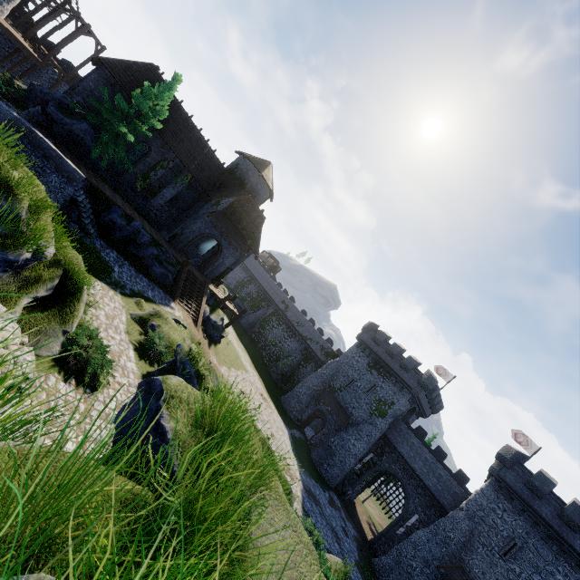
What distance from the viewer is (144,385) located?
11.9 ft

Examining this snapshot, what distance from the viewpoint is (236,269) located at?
229 ft

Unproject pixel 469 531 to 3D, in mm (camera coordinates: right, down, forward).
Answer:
(15886, 21328, 25609)

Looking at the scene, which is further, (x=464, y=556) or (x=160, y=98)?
(x=464, y=556)

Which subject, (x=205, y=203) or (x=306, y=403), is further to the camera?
(x=306, y=403)

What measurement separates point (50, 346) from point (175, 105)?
83.1 feet

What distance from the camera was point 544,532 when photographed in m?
23.8

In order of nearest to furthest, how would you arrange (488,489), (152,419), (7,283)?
1. (152,419)
2. (7,283)
3. (488,489)

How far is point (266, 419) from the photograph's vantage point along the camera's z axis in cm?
2916

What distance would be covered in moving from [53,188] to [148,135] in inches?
386

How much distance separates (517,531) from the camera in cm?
2453

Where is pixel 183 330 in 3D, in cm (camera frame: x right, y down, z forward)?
(-722, 273, 1966)

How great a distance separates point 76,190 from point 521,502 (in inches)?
1637

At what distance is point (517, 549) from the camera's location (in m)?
23.9

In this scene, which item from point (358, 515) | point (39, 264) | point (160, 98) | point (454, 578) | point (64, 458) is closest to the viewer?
point (64, 458)

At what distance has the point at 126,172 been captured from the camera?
998 inches

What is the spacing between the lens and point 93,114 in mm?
20312

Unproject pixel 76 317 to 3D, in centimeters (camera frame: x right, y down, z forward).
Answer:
(-654, 85, 889)

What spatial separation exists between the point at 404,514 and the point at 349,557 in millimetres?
10365

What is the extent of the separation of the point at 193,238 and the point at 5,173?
73.0ft

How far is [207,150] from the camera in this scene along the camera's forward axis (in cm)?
2859

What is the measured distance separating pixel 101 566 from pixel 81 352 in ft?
30.1

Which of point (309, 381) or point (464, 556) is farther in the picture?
point (309, 381)
